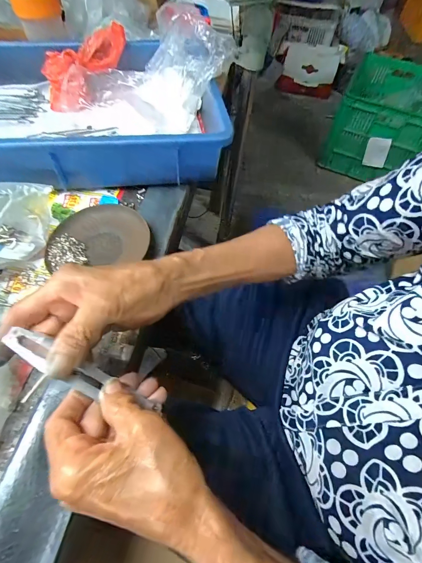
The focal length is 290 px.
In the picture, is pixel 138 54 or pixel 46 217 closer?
pixel 46 217

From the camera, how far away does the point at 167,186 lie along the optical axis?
0.407 m

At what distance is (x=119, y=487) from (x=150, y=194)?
0.339m

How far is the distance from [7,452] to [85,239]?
219 mm

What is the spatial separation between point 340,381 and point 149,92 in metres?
0.522

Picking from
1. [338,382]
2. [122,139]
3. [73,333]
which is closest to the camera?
[73,333]

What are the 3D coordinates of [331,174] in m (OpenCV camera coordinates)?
(0.715, -0.635, 1.719)

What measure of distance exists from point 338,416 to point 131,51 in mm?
635

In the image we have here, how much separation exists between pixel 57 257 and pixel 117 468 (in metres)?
0.239

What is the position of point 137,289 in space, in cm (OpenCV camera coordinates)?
(-5.2, 0.5, 20.6)

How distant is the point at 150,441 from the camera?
6.34 inches

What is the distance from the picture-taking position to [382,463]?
0.204 metres

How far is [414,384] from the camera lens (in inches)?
8.00

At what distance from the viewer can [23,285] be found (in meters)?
0.312

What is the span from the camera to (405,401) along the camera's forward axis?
20.7 centimetres

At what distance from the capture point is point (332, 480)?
23.0cm

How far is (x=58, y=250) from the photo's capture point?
1.064ft

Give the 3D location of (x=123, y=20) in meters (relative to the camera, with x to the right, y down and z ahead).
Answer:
(-0.158, -0.470, 0.523)

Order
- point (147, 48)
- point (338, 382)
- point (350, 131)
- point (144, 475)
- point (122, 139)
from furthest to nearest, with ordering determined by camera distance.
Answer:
point (350, 131), point (147, 48), point (122, 139), point (338, 382), point (144, 475)

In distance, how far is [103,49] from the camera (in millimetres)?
482

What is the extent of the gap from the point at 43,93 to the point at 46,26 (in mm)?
106

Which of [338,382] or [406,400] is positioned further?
[338,382]

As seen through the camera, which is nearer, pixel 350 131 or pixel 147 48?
pixel 147 48
